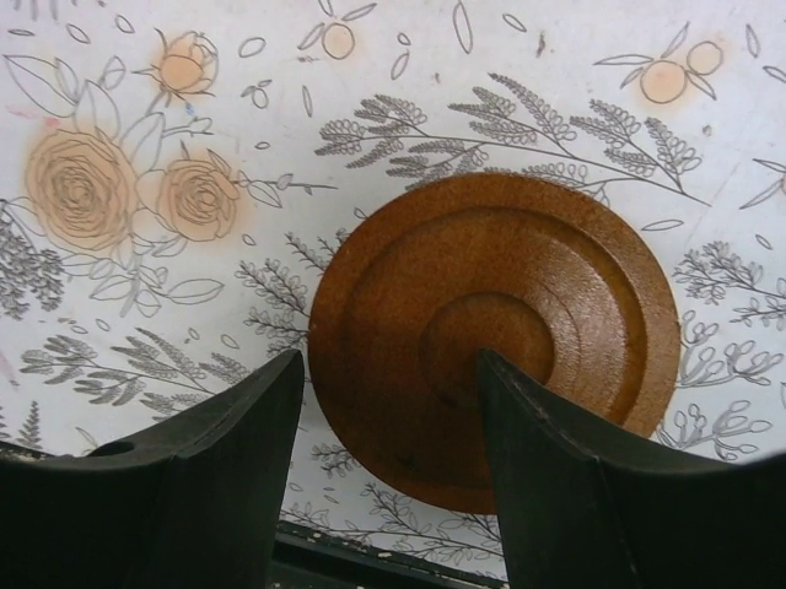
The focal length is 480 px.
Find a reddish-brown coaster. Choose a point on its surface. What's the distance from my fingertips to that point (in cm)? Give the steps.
Where the fingertips would meet: pixel (389, 362), depth: about 14.9 cm
Reddish-brown coaster: pixel (511, 264), depth: about 14.0 cm
Ahead = object depth - fingertip depth = 14.0 - 14.9 = -0.9 cm
Right of the fingertips: about 3.6 cm
Down from the fingertips: about -2.9 cm
Total distance = sqrt(ahead^2 + right^2 + down^2) = sqrt((-0.9)^2 + 3.6^2 + (-2.9)^2) = 4.7 cm
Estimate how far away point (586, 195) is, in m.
0.132
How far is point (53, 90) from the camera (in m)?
0.149
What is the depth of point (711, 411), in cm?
15.0
